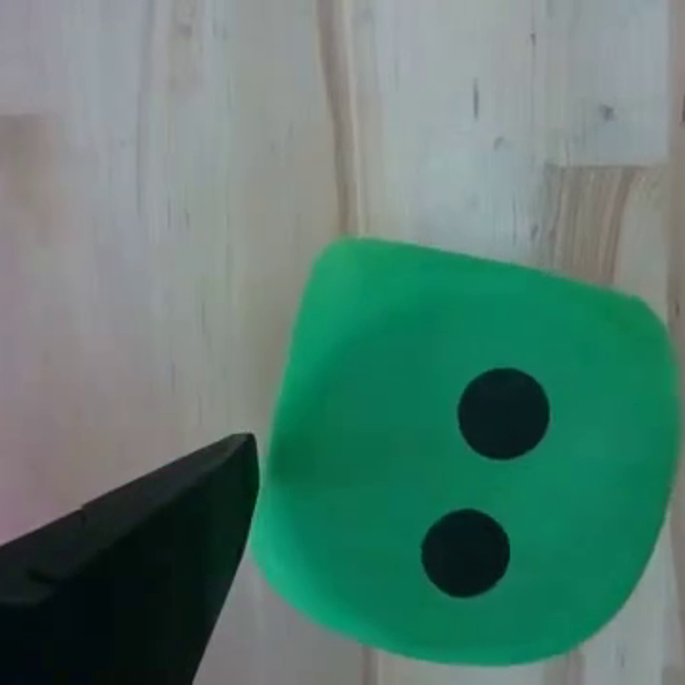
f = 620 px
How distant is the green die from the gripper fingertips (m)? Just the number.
0.005
